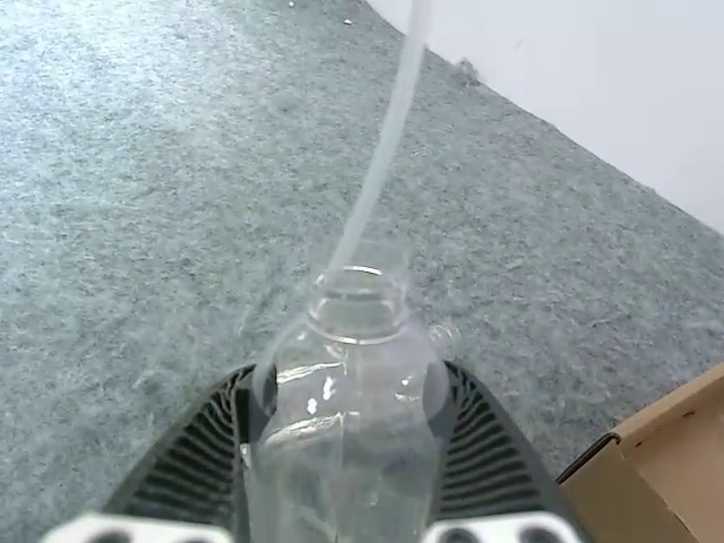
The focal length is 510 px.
the point at (x=457, y=472) depth estimate	3.6 in
the point at (x=148, y=481) depth estimate	3.3 in
the point at (x=457, y=472) to the point at (x=537, y=49) straight line	18.1 in
the point at (x=559, y=52) or the point at (x=54, y=518) nearer camera	the point at (x=54, y=518)
est. distance the point at (x=559, y=52) to the point at (x=18, y=414)	18.3 in
the point at (x=655, y=139) z distance from camera	16.4 in
camera range to the point at (x=537, y=49)	18.2 in
the point at (x=18, y=414) depth (from camera)	8.0 in
